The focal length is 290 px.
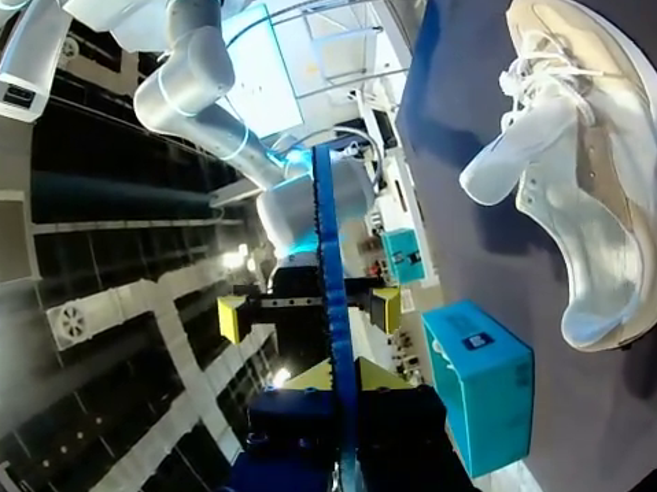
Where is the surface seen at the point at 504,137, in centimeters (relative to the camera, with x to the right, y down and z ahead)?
(8.8, -5.6, 12.0)

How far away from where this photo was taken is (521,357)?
38.2cm

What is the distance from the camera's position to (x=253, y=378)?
21.878 ft

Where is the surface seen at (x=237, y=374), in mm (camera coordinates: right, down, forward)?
(-2202, 3045, 6195)

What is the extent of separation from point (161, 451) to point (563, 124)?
18.715 feet

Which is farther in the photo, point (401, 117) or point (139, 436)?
point (139, 436)

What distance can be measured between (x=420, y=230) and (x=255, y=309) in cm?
139.7

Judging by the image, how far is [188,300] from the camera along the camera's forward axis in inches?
211.86

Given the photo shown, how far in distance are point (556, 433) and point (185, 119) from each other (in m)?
0.840

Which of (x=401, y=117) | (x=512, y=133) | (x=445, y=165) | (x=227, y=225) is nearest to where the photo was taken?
(x=512, y=133)

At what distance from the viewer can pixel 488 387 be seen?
389 mm

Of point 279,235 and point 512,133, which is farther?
point 279,235

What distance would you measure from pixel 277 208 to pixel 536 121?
33.2 cm

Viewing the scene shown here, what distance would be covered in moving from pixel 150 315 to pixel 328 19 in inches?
206.86

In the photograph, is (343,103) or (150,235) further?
(150,235)

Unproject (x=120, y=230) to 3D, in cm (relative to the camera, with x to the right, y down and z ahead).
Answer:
(-363.2, -26.5, 407.5)

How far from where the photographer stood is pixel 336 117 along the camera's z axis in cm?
469.4

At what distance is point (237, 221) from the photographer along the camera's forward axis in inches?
294.98

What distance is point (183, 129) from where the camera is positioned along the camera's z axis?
18.01 inches

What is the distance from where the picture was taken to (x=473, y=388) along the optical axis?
39.2 cm

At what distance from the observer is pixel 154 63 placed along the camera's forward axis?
15.264 ft

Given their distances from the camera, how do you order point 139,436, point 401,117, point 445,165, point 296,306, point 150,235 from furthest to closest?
point 150,235 → point 139,436 → point 401,117 → point 445,165 → point 296,306

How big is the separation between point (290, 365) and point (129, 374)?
497.0cm
